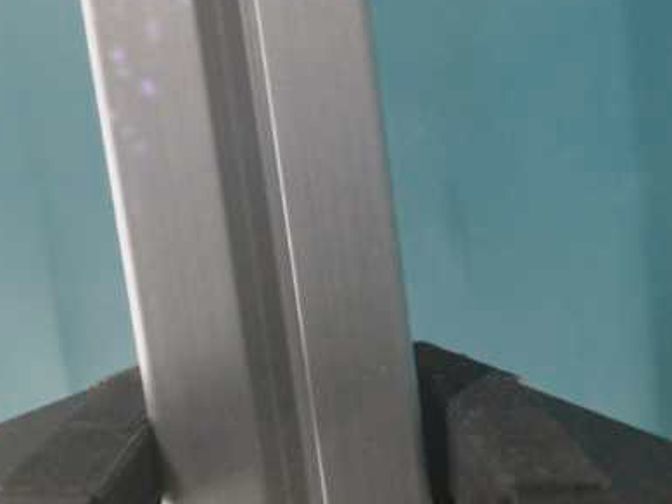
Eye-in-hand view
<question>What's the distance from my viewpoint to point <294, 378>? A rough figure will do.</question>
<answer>0.11 m</answer>
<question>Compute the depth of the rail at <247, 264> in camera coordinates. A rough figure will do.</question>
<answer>0.11 m</answer>
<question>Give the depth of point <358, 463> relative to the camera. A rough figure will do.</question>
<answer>0.11 m</answer>
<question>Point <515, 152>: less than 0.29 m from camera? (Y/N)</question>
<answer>N</answer>
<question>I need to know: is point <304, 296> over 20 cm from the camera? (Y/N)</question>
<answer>N</answer>
